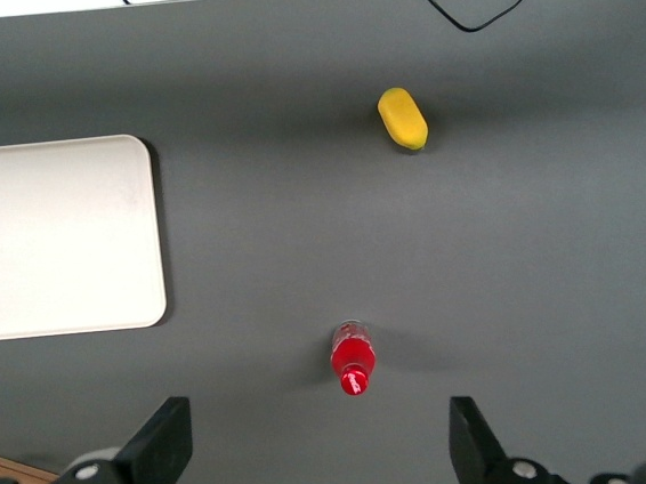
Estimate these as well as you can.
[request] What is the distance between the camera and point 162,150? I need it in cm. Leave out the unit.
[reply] 62.2
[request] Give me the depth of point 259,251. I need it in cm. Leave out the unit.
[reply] 61.9
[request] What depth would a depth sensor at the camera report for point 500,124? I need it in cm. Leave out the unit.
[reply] 60.1
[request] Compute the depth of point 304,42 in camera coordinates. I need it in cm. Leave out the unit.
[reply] 61.0
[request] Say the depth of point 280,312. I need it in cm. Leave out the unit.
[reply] 62.0
